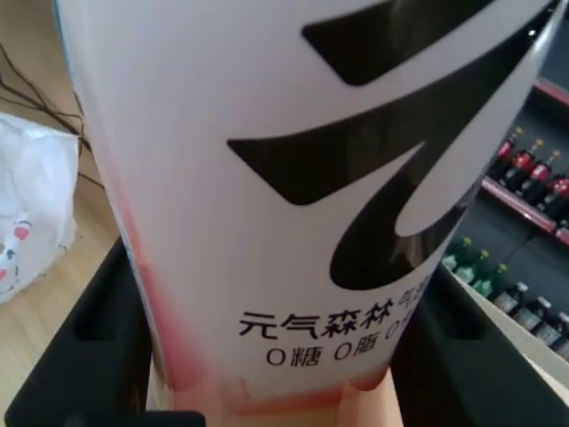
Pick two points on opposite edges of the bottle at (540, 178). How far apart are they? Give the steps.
Physical size ≈ 21.3 cm
Opposite edges: (524, 200), (559, 154)
Apparent size = sqrt((559 - 524)^2 + (200 - 154)^2) = 58 px
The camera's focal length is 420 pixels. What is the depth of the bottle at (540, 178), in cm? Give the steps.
Distance = focal length * physical size / apparent size = 420 * 21.3 / 58 = 154.2 cm
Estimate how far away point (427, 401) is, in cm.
7.9
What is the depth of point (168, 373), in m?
0.09
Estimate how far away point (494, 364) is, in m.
0.07
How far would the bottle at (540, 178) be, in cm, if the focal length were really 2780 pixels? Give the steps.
Distance = focal length * physical size / apparent size = 2780 * 21.3 / 58 = 1020.9 cm
